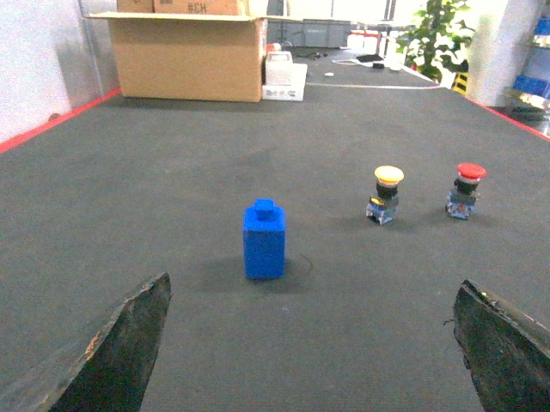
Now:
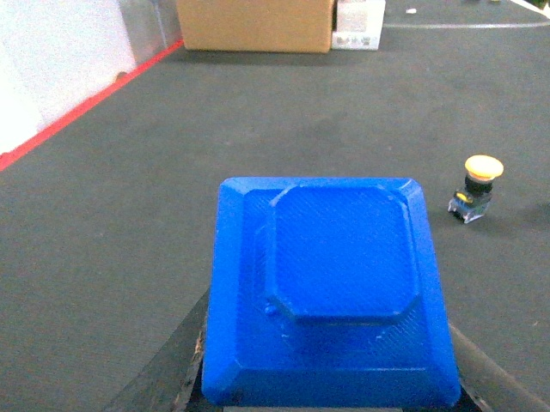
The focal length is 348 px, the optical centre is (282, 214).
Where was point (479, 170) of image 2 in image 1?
[385, 176]
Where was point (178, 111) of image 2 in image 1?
[116, 146]
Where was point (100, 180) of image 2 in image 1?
[33, 204]
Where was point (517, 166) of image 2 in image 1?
[418, 182]
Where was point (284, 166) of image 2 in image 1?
[222, 188]
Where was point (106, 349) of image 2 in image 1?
[40, 350]
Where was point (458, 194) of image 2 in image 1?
[372, 199]
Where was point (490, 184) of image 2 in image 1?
[395, 188]
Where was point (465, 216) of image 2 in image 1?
[379, 218]
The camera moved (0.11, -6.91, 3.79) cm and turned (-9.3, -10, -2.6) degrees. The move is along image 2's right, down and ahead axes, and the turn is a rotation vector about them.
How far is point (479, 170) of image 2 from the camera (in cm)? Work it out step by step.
In image 1: (385, 176)
Lens distortion: small
With the camera's turn undone = (385, 176) rotated by (9.3, 10, 2.6) degrees = (463, 119)
Shift in y = 119 − 170 = -51 px
Pixels from centre = 119 − 214 = -95 px
Depth = (focal length × move down − pixels from centre × move ahead) ÷ shift = (348 × (-6.91) − (-95) × 3.79) ÷ (-51) = (-2404.68 − (-360.05)) ÷ (-51) = -2044.63 ÷ (-51) = 40.1 cm
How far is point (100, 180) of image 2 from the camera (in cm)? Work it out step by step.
In image 1: (33, 204)
Lens distortion: small
With the camera's turn undone = (33, 204) rotated by (9.3, 10, 2.6) degrees = (114, 141)
Shift in y = 141 − 180 = -39 px
Pixels from centre = 141 − 214 = -73 px
Depth = (focal length × move down − pixels from centre × move ahead) ÷ shift = (348 × (-6.91) − (-73) × 3.79) ÷ (-39) = (-2404.68 − (-276.67)) ÷ (-39) = -2128.01 ÷ (-39) = 54.6 cm
